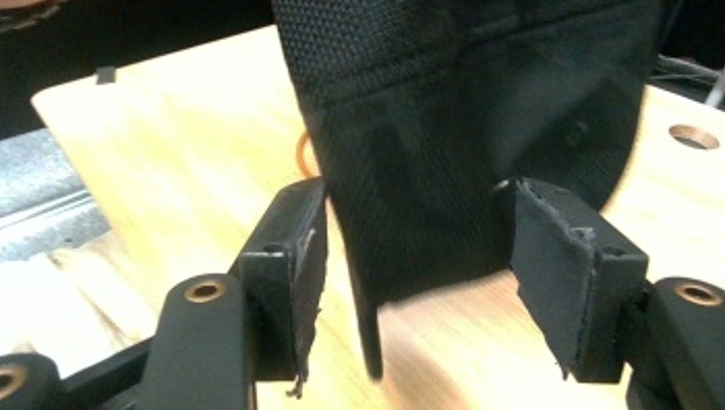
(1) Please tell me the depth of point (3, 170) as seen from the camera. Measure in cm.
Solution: The camera is 170.3 centimeters from point (3, 170).
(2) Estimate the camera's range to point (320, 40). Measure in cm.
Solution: Close to 12.5 centimeters.
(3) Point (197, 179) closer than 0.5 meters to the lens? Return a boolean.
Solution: true
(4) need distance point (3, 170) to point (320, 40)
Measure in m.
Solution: roughly 2.061 meters
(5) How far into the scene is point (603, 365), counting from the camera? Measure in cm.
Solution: Close to 7.6 centimeters.
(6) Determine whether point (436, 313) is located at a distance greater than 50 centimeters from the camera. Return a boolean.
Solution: false
